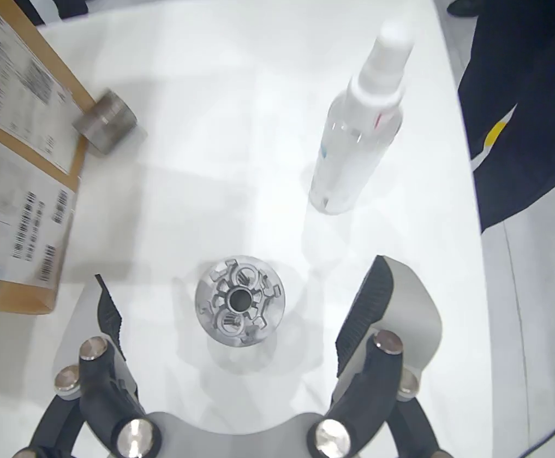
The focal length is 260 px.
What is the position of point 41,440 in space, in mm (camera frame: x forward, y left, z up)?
(56, 63, -56)

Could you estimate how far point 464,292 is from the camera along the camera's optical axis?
210 mm

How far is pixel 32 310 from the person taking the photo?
191 mm

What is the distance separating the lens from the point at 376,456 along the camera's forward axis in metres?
0.180

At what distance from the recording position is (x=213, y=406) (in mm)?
190

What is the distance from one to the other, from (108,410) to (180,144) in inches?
9.43

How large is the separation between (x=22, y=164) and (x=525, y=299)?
106.8cm

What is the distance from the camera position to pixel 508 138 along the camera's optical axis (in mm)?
498

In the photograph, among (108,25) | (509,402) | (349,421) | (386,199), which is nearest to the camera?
(349,421)

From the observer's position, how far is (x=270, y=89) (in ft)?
0.879

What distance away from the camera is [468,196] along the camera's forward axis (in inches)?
9.10

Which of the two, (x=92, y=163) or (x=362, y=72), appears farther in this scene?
(x=92, y=163)

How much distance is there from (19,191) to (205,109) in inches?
7.02

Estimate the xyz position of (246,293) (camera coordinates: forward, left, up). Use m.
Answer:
(0.157, 0.019, -0.041)

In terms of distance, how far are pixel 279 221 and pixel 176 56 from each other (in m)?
0.226

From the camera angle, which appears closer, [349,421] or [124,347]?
[349,421]

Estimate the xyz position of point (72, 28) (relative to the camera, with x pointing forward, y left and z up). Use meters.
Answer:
(0.311, 0.267, 0.265)

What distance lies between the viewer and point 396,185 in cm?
23.6

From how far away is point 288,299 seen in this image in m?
0.211

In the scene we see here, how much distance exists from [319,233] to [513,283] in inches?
32.41

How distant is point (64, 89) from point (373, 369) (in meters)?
0.319

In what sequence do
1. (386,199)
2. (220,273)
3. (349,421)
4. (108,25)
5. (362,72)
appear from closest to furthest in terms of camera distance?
(349,421) → (362,72) → (220,273) → (386,199) → (108,25)

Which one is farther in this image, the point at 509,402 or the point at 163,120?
the point at 509,402
